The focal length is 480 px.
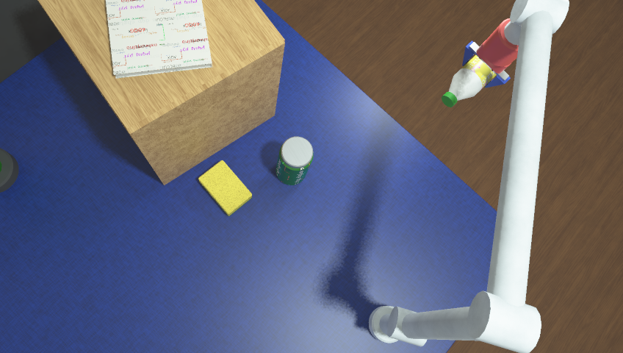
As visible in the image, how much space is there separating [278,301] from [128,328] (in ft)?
1.061

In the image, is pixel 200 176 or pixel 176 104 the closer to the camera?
pixel 176 104

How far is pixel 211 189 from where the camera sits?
109.8cm

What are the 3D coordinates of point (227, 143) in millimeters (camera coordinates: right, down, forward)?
(-200, -80, 1148)

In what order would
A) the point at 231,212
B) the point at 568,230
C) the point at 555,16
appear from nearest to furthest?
the point at 555,16
the point at 231,212
the point at 568,230

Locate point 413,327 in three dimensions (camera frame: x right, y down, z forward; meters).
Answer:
(0.180, 0.265, 0.848)

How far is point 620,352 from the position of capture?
2.026 meters

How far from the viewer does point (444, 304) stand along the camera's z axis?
1130mm

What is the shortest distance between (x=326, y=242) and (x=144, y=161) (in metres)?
0.466

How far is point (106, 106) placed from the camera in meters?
1.151

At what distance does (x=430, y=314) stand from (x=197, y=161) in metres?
0.623

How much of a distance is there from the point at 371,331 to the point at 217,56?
67.1 centimetres

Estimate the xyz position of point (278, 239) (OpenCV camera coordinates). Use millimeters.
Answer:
(-78, 146, 1120)

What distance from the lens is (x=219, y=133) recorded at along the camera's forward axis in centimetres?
105.7

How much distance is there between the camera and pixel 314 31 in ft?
7.362

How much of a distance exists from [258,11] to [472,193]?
0.691 meters

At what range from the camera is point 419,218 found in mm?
1178

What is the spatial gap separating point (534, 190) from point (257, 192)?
0.653 m

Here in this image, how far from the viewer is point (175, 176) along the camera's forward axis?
1.116 meters

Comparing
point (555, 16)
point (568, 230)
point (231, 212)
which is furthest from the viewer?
point (568, 230)

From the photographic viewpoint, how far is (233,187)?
1.106 metres

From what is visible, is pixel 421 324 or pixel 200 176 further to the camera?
pixel 200 176
